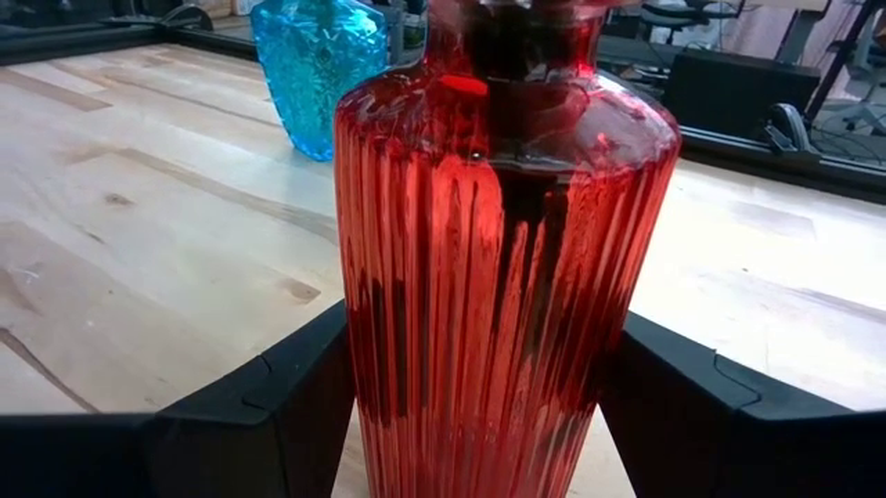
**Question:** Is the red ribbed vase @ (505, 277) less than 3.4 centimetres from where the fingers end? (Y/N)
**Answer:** N

